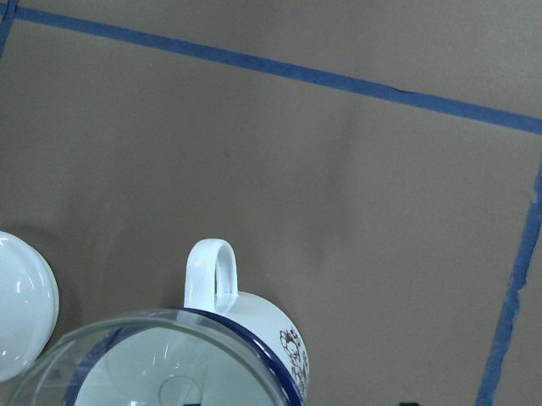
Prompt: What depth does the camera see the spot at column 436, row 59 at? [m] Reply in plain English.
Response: Estimated at 0.253 m.

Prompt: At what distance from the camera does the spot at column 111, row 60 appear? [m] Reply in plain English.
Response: 0.284 m or so.

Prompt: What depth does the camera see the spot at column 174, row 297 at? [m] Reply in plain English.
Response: Roughly 0.266 m from the viewpoint.

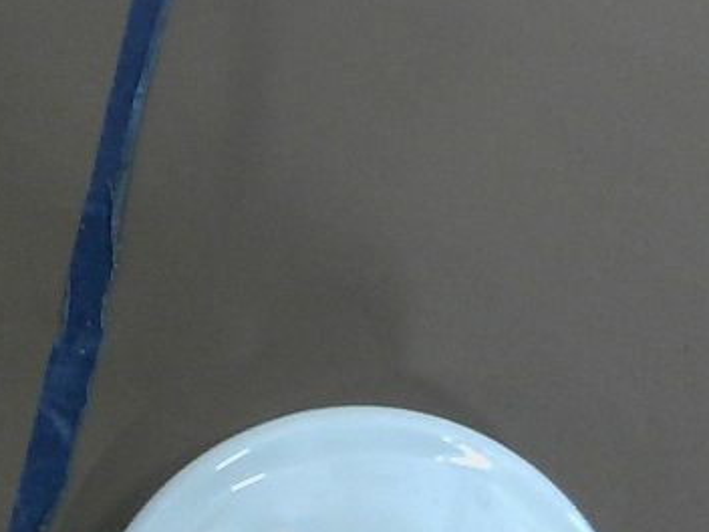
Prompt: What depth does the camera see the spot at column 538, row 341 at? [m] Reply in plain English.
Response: Estimated at 0.200 m.

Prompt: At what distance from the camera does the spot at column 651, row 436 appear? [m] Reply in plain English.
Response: 0.204 m or so.

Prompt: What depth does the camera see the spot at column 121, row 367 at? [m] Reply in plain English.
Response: Roughly 0.187 m from the viewpoint.

